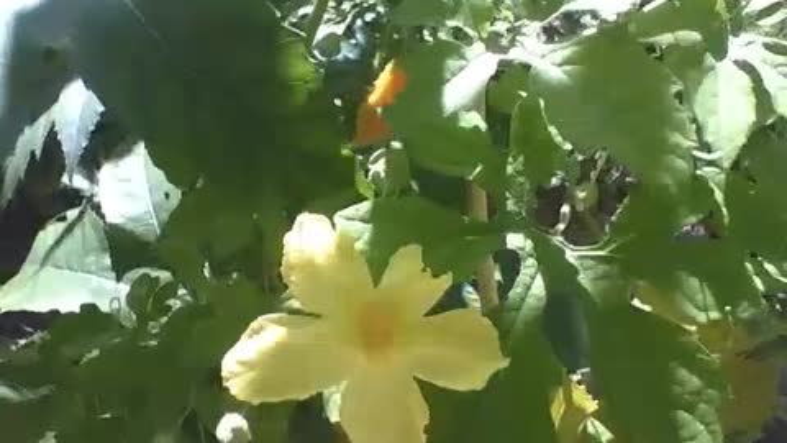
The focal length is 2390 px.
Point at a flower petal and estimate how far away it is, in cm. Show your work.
Pixel: (286, 360)
Opposite edges: (222, 371), (348, 348)
Size in pixels = √((348 - 222)² + (371 - 348)²) = 128 px
Real size ≈ 3.0 cm
Distance from the camera = focal length · real size / size in pixels = 2390 · 3.0 / 128 = 56.0 cm
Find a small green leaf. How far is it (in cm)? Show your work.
Pixel: (618, 107)
Opposite edges: (553, 50), (691, 174)
Size in pixels = √((691 - 553)² + (174 - 50)²) = 186 px
Real size ≈ 4.3 cm
Distance from the camera = focal length · real size / size in pixels = 2390 · 4.3 / 186 = 55.3 cm
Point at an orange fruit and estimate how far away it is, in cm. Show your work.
Pixel: (376, 104)
Opposite edges: (363, 143), (395, 61)
Size in pixels = √((395 - 363)² + (143 - 61)²) = 88 px
Real size ≈ 2.3 cm
Distance from the camera = focal length · real size / size in pixels = 2390 · 2.3 / 88 = 62.5 cm
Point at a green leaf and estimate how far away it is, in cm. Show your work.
Pixel: (422, 230)
Opposite edges: (335, 219), (497, 248)
Size in pixels = √((497 - 335)² + (248 - 219)²) = 165 px
Real size ≈ 4.0 cm
Distance from the camera = focal length · real size / size in pixels = 2390 · 4.0 / 165 = 57.9 cm
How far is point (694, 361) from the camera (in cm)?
57.8
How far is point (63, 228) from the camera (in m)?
0.76
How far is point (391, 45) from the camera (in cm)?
66.4
